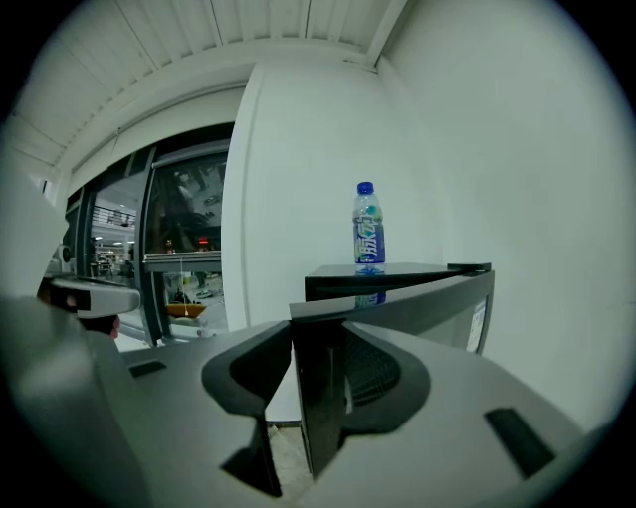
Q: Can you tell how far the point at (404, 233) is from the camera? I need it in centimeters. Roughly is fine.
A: 69 cm
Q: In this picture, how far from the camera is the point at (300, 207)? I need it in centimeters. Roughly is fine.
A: 64 cm
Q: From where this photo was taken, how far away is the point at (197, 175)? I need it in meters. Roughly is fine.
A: 0.86 m
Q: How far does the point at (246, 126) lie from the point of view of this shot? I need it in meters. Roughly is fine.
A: 0.61 m
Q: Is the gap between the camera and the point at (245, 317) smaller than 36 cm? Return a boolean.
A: False
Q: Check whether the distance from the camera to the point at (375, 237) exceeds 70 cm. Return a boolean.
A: False
